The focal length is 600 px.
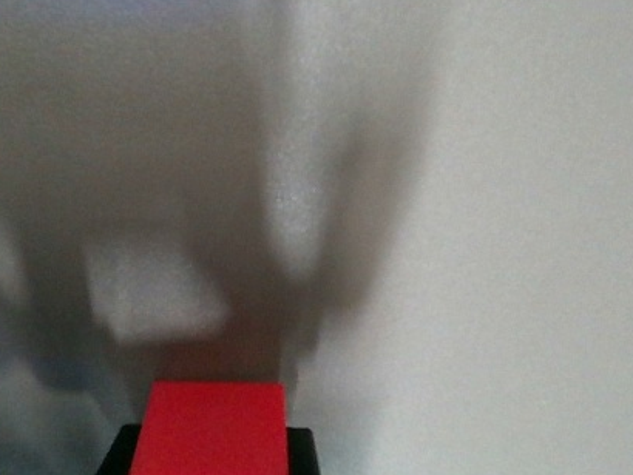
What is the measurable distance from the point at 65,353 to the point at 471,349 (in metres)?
0.110

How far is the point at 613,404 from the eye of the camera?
192mm

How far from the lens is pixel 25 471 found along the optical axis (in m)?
0.165

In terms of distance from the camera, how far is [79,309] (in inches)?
5.54

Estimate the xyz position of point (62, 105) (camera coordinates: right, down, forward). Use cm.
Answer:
(-5.1, -2.7, 11.6)

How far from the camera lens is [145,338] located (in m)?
0.149

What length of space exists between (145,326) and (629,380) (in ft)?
0.473

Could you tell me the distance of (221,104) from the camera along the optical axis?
0.123 metres

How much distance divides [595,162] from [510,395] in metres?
0.074

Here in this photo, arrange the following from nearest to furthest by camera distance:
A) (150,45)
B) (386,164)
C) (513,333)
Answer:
(150,45), (386,164), (513,333)

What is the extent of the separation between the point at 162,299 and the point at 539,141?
0.312 ft

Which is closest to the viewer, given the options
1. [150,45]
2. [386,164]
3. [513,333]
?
[150,45]

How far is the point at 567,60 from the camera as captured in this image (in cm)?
13.3

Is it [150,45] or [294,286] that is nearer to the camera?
[150,45]

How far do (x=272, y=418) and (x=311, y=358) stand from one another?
0.86 inches

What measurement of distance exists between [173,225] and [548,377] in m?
0.119

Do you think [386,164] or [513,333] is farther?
[513,333]

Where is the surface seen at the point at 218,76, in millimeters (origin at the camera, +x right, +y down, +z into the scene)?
(-20, -32, 120)

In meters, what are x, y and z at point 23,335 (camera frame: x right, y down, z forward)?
(-0.073, 0.024, 0.142)

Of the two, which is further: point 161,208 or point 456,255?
point 456,255

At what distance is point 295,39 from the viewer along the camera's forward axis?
119mm

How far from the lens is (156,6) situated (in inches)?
4.34

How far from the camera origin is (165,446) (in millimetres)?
133
